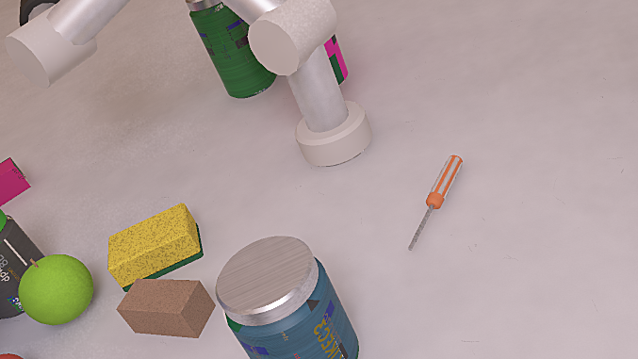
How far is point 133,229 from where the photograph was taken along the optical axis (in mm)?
604

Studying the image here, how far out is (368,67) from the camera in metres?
0.780

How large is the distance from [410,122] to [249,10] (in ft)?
0.668

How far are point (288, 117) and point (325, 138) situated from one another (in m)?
0.147

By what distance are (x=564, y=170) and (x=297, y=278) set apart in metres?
0.265

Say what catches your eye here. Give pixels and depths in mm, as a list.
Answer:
- sponge (155, 247): 567 mm

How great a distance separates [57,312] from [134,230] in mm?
107

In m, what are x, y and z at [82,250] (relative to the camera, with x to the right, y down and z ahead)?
(-0.268, 0.080, 0.674)

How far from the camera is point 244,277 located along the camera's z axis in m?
0.391

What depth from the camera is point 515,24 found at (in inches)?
28.88

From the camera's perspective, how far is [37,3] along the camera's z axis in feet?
2.091

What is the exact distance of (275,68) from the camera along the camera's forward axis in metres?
0.583

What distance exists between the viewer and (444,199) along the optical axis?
52.6cm

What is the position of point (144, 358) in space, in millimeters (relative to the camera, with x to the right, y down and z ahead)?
(-147, 151, 504)

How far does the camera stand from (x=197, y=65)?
3.277ft
